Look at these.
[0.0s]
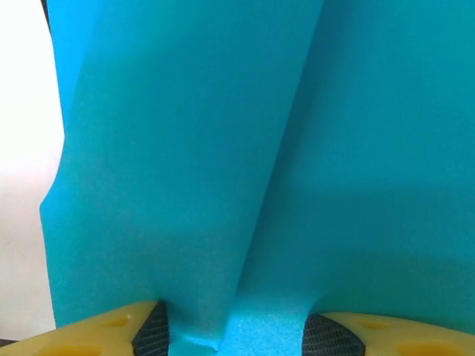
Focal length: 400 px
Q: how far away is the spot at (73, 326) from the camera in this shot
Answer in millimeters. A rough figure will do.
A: 77
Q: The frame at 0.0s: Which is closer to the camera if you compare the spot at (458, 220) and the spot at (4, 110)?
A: spot at (458, 220)
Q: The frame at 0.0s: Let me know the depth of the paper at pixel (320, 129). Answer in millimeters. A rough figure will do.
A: 69
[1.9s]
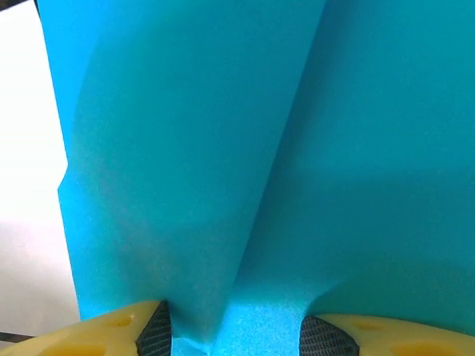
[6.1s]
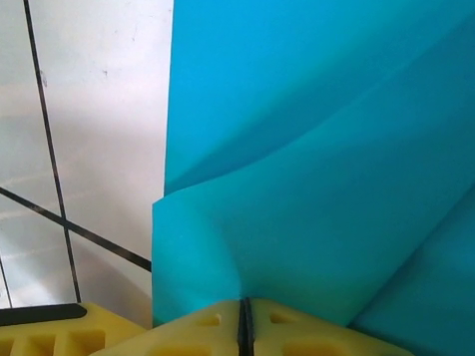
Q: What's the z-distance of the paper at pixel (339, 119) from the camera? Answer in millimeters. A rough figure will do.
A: 64
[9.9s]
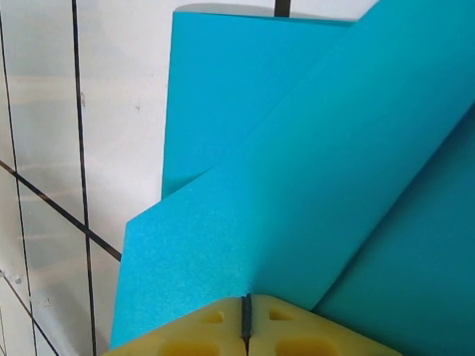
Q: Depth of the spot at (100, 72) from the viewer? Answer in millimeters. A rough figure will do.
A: 135
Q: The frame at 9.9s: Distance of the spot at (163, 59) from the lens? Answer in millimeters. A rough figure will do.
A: 108
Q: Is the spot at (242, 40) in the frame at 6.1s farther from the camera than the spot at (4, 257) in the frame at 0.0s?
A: no
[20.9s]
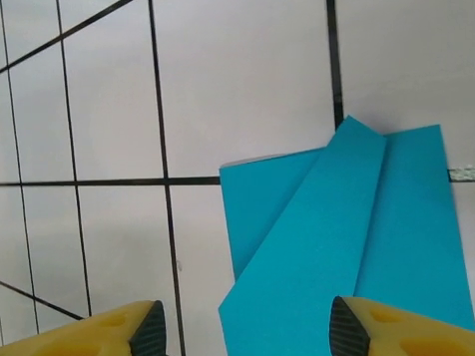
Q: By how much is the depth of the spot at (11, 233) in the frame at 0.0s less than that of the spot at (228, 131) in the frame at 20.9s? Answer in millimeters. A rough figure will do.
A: 70
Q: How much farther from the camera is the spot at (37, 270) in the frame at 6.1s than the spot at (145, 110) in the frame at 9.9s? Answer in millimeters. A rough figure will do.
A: 75
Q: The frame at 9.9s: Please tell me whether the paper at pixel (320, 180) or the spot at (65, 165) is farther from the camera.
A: spot at (65, 165)
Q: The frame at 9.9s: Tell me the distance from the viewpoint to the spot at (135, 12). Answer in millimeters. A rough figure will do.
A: 113
